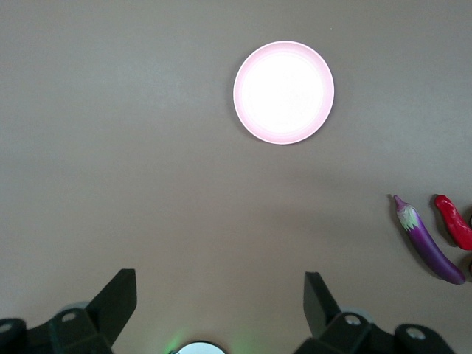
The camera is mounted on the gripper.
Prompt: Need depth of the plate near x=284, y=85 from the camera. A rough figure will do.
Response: Looks like 23 inches.

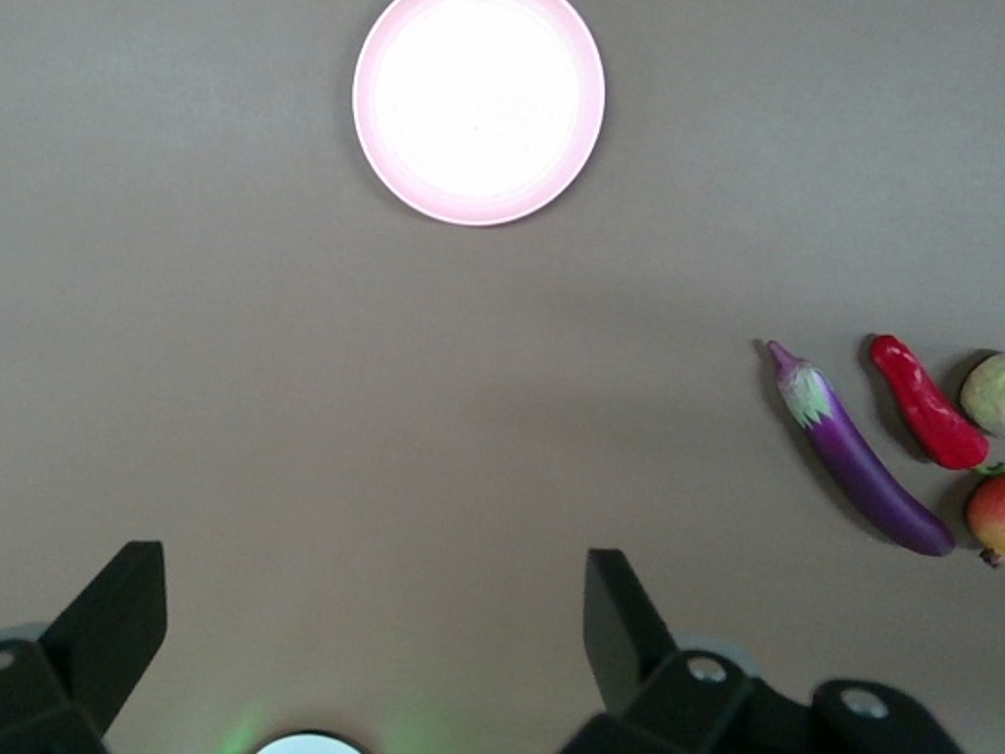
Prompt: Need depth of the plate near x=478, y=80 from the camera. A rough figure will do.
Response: Looks like 23 inches.

